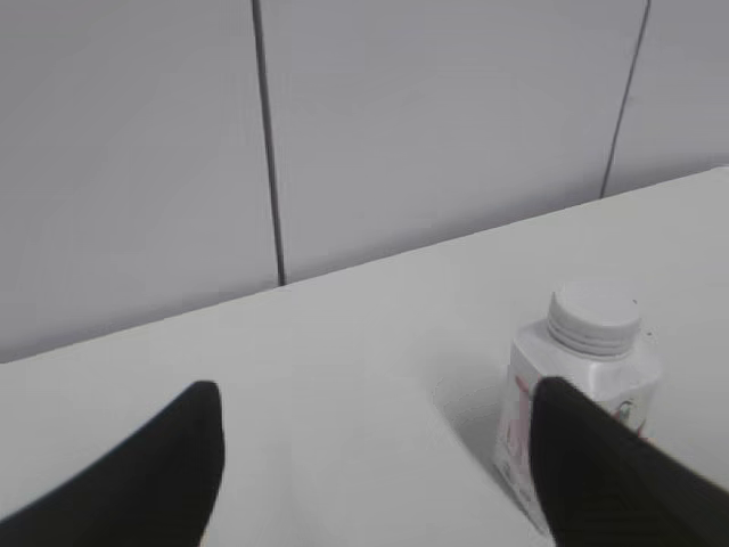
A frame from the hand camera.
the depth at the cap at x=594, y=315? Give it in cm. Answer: 22.2 cm
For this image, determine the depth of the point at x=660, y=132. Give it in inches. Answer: 23.6 in
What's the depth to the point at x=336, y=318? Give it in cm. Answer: 40.7 cm
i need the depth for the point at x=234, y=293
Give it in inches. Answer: 18.2 in
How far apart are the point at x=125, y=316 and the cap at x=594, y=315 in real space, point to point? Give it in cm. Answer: 34.7 cm
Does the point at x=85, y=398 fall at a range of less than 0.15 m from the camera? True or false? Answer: false
